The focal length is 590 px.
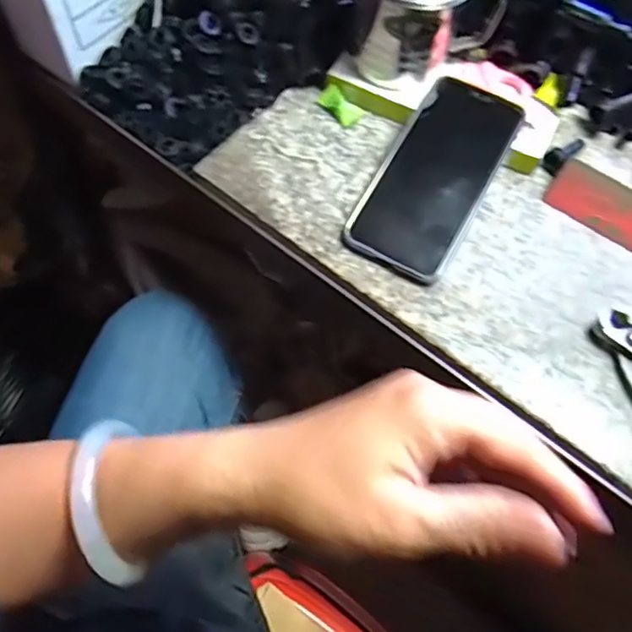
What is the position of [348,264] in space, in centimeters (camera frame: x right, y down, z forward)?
(2.3, -3.6, 41.4)

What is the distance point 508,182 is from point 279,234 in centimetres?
18.2

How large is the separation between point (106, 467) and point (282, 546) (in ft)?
2.059

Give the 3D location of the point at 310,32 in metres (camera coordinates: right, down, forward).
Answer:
(-0.005, -0.233, 0.486)

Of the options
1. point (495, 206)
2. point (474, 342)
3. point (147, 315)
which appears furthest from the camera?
point (147, 315)

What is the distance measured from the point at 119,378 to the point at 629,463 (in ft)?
1.213

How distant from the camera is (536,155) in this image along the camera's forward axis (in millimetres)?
443

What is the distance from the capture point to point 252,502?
0.218m

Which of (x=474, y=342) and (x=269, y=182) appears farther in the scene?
(x=269, y=182)

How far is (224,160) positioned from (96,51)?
151mm

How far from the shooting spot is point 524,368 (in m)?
0.383

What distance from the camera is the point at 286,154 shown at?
1.496ft

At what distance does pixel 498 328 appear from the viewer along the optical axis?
39.5 centimetres

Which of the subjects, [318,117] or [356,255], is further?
[318,117]

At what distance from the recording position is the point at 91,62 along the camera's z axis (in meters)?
0.486

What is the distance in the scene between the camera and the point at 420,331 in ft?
1.288

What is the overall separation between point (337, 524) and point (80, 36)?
1.421 feet

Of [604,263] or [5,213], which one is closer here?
[604,263]

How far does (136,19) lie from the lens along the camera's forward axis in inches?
19.49

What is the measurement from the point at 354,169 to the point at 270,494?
29.9cm

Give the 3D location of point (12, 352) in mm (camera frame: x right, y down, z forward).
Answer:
(-569, 69, 1108)

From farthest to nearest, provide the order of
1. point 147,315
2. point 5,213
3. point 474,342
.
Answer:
point 5,213 → point 147,315 → point 474,342

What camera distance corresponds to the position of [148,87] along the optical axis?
1.527ft
